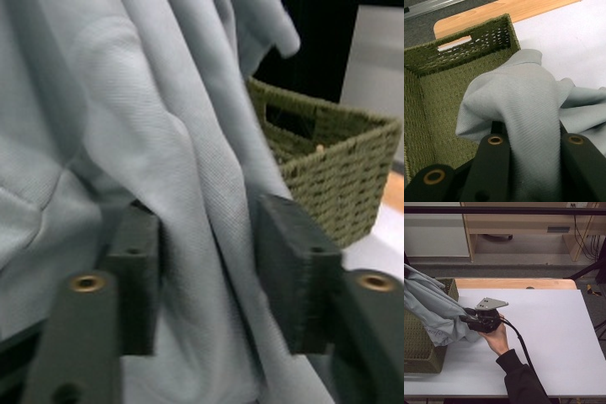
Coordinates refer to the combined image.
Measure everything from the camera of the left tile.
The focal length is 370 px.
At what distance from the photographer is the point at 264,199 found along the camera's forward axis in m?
0.103

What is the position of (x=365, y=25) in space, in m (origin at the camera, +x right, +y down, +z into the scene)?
(0.631, -0.679, 1.442)

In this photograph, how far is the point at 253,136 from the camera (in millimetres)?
116

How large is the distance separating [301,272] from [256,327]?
0.034 meters

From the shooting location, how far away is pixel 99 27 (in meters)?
0.083

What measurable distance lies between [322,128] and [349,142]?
9.3 cm

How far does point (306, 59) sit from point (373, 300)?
1450mm

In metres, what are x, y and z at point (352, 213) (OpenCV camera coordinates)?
(0.133, 0.010, 0.333)

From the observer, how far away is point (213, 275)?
95 mm

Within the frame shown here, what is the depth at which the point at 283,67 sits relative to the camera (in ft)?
4.543

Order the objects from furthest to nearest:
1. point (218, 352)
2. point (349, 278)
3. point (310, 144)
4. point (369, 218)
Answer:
point (310, 144), point (369, 218), point (218, 352), point (349, 278)

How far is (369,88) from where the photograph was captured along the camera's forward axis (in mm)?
1505

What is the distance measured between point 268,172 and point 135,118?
0.047 metres

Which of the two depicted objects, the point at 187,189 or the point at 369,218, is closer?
the point at 187,189

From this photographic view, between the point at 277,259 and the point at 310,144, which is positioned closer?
the point at 277,259

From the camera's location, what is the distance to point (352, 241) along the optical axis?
0.360 metres

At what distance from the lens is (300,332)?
7.8 centimetres
